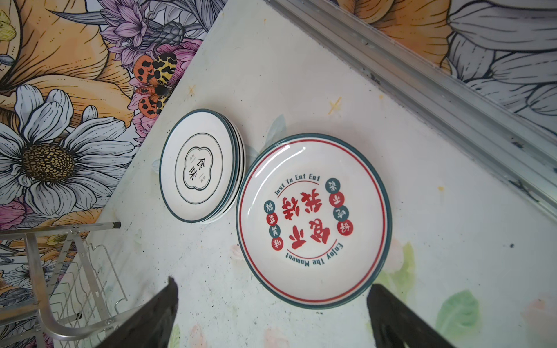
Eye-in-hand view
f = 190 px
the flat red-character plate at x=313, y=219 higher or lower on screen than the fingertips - higher
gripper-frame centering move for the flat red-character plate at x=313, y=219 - right 5 centimeters, then down 6 centimeters
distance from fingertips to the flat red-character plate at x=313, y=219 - 17 centimeters
